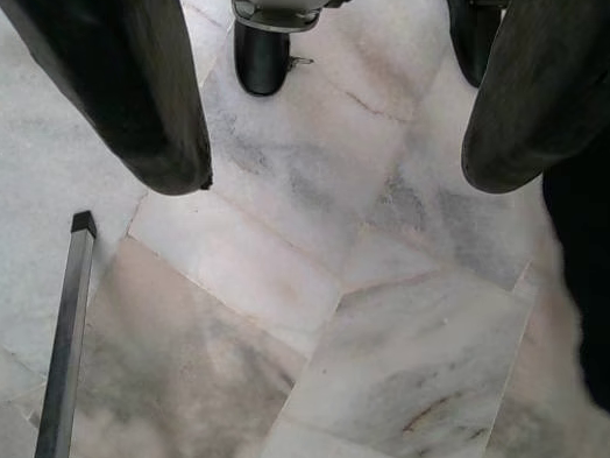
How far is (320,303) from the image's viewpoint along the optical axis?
2.157ft

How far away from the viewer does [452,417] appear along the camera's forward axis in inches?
27.80

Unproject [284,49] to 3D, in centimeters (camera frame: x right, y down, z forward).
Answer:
(-2.4, -21.9, 56.6)

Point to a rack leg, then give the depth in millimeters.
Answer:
[62, 354], 471 millimeters

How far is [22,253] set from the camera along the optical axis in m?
0.617

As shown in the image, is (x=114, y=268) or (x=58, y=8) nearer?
(x=58, y=8)

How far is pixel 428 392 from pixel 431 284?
0.167 metres

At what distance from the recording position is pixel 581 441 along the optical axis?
0.750m

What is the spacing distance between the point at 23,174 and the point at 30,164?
0.015m

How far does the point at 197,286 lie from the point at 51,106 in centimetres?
29.3

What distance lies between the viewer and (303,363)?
667 mm

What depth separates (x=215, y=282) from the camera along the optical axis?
2.105ft

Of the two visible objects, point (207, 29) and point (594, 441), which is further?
point (594, 441)

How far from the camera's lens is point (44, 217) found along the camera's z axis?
614 mm

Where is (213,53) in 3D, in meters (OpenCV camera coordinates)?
(-0.117, -0.226, 0.600)

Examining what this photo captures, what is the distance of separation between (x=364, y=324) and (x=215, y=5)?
473mm

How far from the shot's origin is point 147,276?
2.075 ft
